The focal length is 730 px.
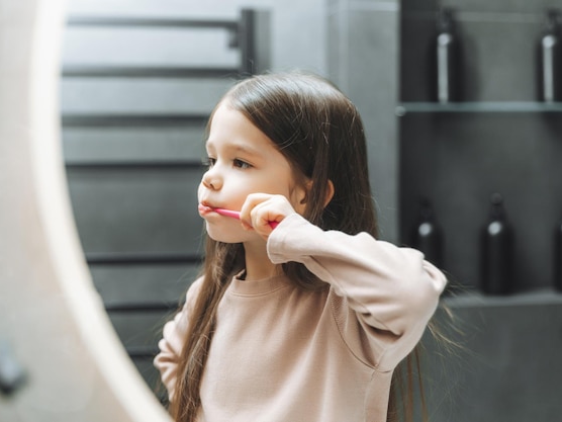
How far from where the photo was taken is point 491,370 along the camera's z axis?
1364 mm

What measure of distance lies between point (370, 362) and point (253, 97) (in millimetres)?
197

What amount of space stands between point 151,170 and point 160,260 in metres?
0.21

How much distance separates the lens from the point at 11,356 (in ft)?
0.89

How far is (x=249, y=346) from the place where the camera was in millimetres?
521

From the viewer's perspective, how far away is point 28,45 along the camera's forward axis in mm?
275

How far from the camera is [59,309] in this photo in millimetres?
272

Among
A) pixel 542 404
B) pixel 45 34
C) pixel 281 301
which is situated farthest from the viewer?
pixel 542 404

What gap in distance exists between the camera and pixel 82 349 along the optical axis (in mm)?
272

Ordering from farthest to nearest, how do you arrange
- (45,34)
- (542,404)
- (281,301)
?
(542,404)
(281,301)
(45,34)

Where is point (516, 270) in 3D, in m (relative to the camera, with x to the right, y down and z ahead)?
(0.49, 0.12, 1.52)

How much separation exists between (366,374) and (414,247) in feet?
3.23

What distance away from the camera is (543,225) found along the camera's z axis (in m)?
1.52

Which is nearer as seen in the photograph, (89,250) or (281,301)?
(281,301)

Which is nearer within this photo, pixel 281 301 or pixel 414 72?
pixel 281 301

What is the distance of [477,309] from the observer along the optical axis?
54.5 inches

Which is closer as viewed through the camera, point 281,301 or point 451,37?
point 281,301

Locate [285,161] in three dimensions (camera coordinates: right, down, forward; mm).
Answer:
(3, -34, 507)

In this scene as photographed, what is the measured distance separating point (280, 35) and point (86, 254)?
0.62m

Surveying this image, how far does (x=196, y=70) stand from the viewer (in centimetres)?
149

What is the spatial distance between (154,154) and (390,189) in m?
0.52

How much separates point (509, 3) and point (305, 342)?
1.17m

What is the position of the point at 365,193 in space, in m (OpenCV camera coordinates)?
(0.06, -0.01, 0.55)
